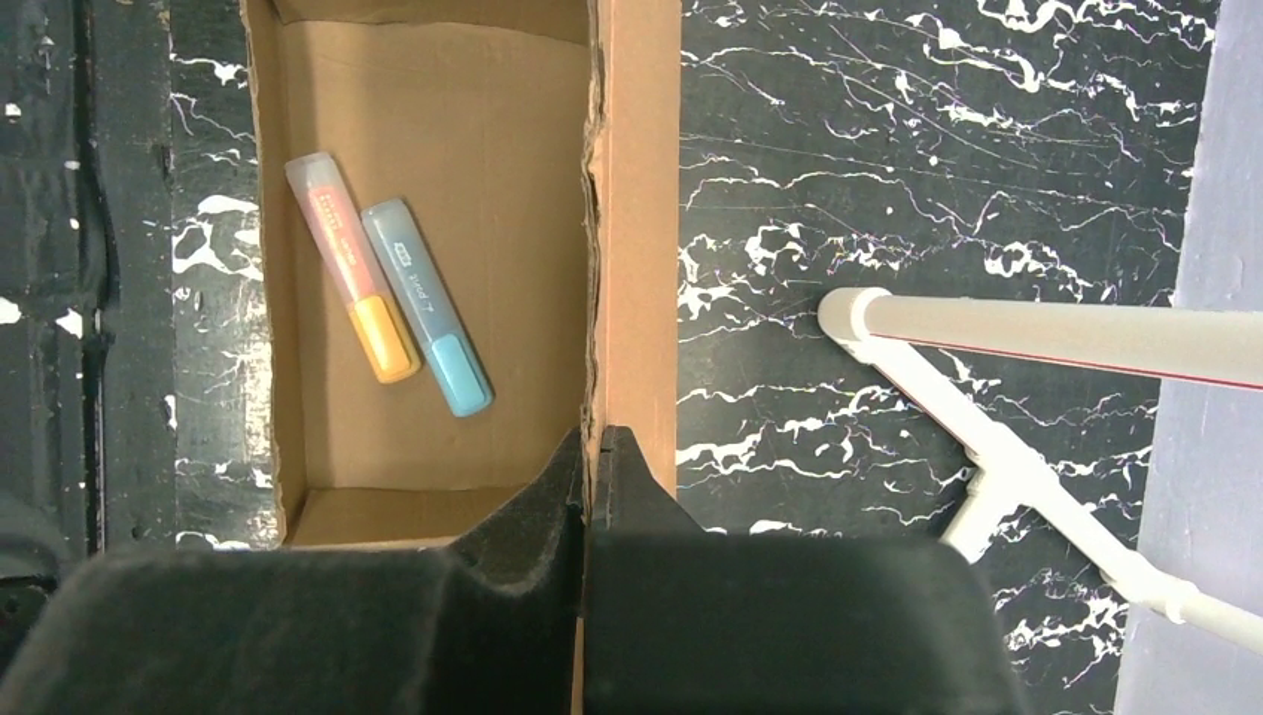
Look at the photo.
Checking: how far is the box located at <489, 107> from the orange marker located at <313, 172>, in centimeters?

9.5 centimeters

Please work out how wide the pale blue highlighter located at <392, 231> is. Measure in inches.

1.0 inches

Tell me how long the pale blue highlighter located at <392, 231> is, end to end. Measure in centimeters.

11.8 centimeters

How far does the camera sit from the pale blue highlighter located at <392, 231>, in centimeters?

32.8 centimeters

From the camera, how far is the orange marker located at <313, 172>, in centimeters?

31.9 centimeters

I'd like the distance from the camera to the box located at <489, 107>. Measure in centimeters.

34.2 centimeters

